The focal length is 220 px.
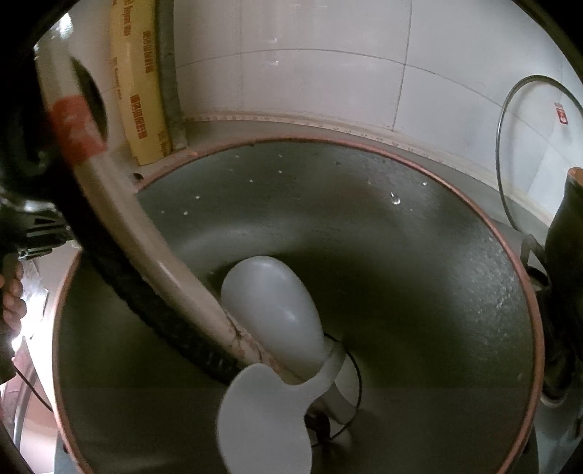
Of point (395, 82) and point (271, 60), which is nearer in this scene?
point (395, 82)

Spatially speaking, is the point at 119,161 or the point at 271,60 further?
the point at 119,161

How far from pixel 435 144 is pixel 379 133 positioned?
3.55 inches

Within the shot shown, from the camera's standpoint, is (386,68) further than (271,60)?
No

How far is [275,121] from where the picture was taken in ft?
1.14

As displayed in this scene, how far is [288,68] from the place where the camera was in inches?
11.07

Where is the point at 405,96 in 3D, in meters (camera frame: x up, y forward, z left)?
(0.222, 0.237, -0.166)

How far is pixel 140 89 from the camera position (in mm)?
250

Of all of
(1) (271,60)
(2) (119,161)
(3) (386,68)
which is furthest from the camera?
(2) (119,161)

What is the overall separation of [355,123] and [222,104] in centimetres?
27.5

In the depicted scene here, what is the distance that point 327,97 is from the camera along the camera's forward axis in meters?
0.29

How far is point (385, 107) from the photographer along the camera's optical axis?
0.26 metres

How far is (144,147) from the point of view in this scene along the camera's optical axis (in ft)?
1.09

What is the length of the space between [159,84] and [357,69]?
1.117ft

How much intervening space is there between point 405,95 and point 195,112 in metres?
0.43

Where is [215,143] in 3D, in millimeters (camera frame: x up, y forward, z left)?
(211, 391, 147)

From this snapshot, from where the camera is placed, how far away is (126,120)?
11.28 inches

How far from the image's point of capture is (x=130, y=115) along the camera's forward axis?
278 millimetres

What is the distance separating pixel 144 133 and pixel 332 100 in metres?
0.34

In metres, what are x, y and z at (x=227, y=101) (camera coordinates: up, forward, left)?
(0.301, 0.372, 0.126)

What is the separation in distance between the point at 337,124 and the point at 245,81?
0.646ft

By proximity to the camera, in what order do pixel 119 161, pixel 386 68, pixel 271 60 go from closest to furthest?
pixel 386 68
pixel 271 60
pixel 119 161

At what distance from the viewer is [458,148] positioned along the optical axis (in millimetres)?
242
